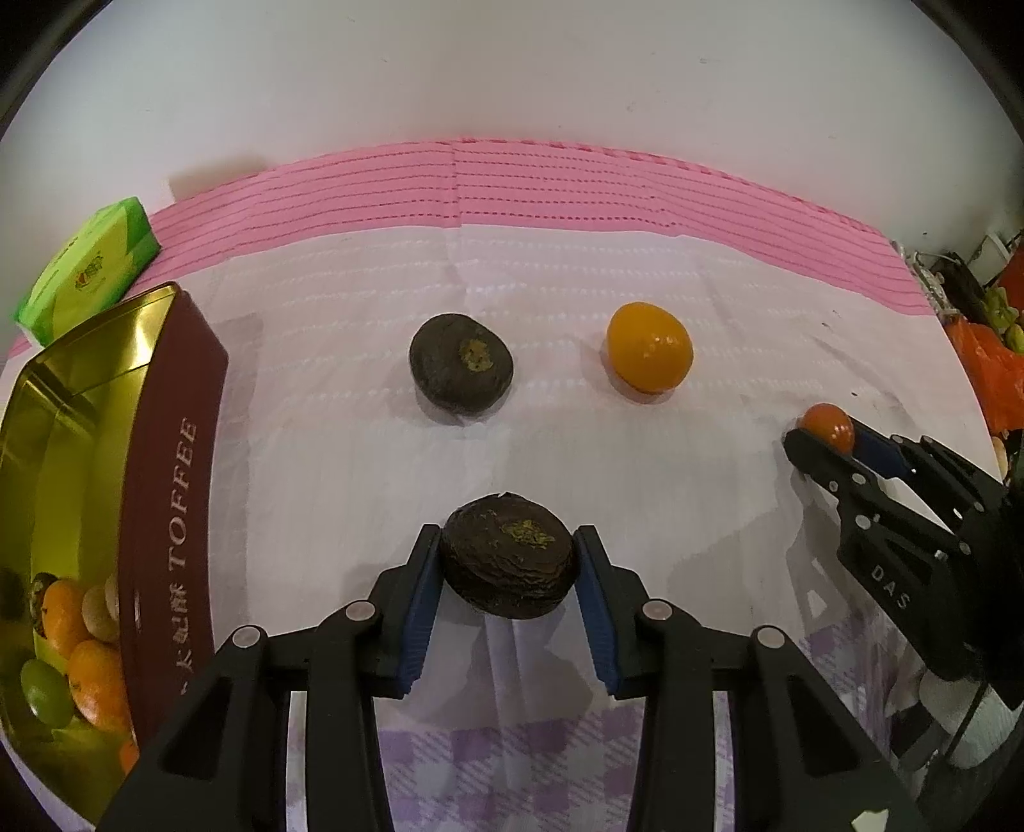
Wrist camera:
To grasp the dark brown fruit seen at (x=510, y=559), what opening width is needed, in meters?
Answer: About 0.039 m, judging by the image.
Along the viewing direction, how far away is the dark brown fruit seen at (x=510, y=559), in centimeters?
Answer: The dark brown fruit seen at (x=510, y=559) sits about 9.9 cm away.
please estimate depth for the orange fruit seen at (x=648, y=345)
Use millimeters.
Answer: About 145 mm.
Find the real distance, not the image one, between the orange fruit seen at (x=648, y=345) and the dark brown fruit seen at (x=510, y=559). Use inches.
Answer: The distance is about 3.8 in.
